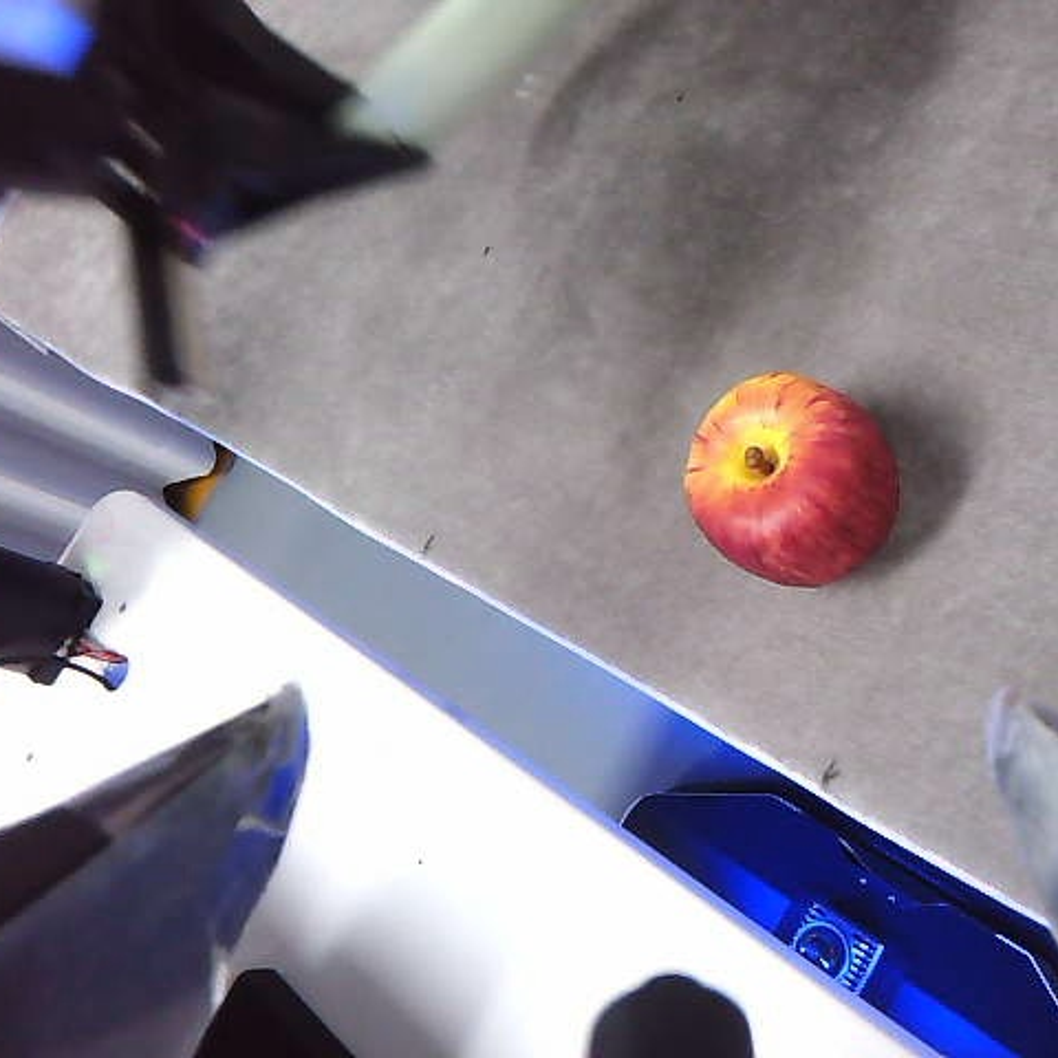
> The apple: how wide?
73 mm
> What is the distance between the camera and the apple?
319 mm
